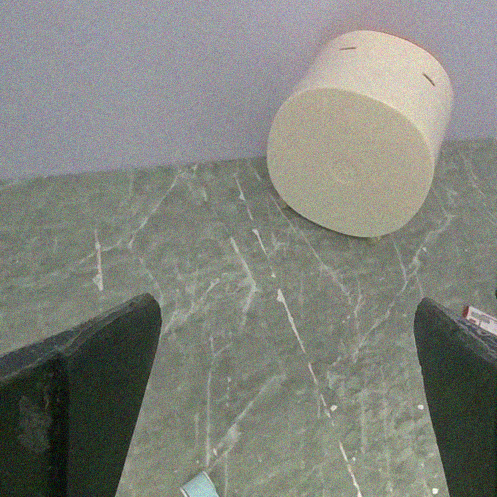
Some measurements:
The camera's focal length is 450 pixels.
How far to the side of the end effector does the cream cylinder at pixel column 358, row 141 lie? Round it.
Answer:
Right by 3 in.
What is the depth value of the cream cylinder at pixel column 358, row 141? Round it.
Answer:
22 in.
